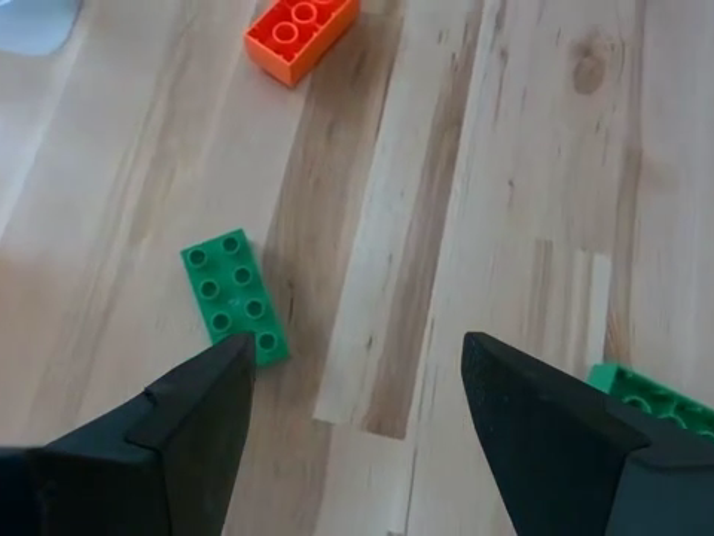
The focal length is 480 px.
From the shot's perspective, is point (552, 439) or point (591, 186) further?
point (591, 186)

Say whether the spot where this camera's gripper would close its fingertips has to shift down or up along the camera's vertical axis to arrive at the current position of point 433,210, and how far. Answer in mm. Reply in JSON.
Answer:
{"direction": "up", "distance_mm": 50}

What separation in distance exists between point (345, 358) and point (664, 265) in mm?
170

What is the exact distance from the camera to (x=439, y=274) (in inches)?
9.73

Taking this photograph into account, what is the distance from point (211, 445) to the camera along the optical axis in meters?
0.072

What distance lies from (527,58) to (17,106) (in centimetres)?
28.8

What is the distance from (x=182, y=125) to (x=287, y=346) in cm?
13.3

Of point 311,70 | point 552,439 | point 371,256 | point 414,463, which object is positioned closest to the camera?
point 552,439

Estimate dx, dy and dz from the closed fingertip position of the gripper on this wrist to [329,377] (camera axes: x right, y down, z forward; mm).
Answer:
(-16, 32, 121)

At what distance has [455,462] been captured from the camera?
0.744 feet

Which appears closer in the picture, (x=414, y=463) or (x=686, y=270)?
(x=414, y=463)

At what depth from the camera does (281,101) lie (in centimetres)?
26.4

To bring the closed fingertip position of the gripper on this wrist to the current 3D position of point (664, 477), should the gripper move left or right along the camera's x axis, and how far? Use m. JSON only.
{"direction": "right", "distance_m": 0.033}

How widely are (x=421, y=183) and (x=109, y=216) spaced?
164mm

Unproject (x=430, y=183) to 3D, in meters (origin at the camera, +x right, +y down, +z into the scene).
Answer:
(0.038, -0.044, 0.259)

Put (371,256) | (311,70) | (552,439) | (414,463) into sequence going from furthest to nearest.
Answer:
(311,70) > (371,256) > (414,463) > (552,439)

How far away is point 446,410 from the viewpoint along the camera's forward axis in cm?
23.2

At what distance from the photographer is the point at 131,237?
240mm

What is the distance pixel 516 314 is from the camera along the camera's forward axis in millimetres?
245

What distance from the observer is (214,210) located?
0.809 feet

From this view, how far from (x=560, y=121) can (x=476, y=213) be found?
0.242 feet

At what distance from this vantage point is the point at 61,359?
22.3cm

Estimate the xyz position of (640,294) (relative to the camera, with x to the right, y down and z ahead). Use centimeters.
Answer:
(14.3, 1.3, 25.2)

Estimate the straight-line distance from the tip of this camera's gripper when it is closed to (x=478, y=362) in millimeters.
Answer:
24

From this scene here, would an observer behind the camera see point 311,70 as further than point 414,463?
Yes

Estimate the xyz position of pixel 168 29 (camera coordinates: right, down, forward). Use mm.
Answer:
(-109, -138, 271)

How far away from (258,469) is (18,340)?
134 mm
